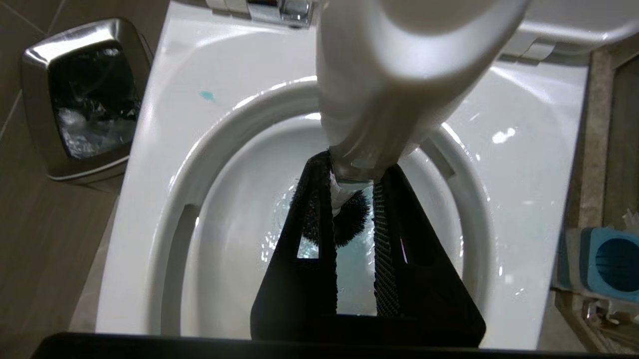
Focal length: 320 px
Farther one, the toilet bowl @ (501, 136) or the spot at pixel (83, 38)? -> spot at pixel (83, 38)
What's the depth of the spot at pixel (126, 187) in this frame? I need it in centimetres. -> 28.5
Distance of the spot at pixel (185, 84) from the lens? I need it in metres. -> 0.300
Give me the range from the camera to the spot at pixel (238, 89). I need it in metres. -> 0.298
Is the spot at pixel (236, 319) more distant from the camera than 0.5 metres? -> no
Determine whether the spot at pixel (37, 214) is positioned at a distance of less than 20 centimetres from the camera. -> no
